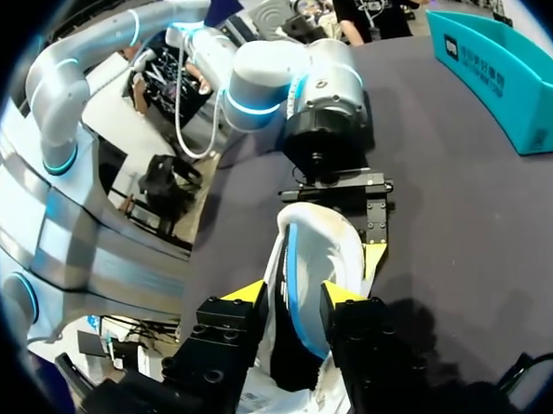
which one is more distant the surface at (212, 264) or the surface at (340, 342)
A: the surface at (212, 264)
B: the surface at (340, 342)
A
How far back from the lens is the surface at (184, 253)?
A: 78.7 centimetres
B: 147.7 centimetres
A
If you stretched a string from the surface at (212, 264) straight to the surface at (340, 342), how long would it be?
A: 17.7 centimetres
B: 9.7 centimetres
C: 5.3 centimetres
D: 32.5 centimetres
D
Which of the surface at (401, 252) and the surface at (236, 215) is at the greater distance from the camera?
A: the surface at (401, 252)
B: the surface at (236, 215)
B
